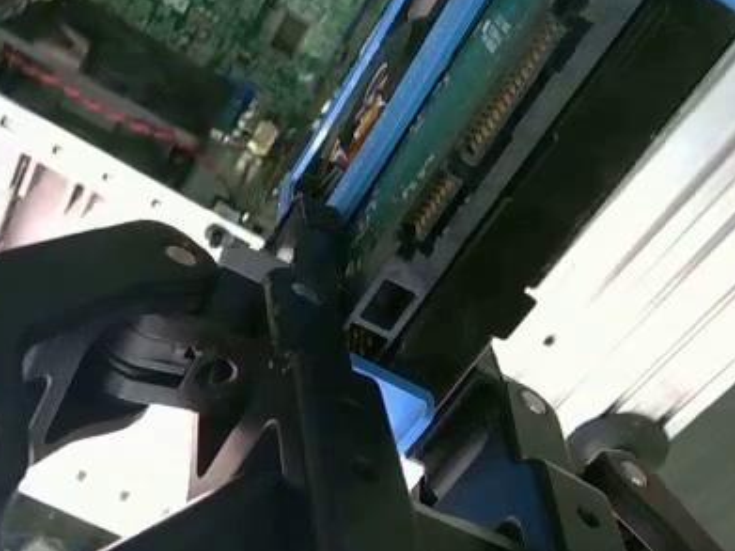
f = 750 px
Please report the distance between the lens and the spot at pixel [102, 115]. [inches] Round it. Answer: 12
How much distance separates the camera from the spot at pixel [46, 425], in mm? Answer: 92
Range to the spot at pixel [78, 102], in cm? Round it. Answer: 30
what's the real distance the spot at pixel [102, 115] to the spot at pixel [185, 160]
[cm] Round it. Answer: 4
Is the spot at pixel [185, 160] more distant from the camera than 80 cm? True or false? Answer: false
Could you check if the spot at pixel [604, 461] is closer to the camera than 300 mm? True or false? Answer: true
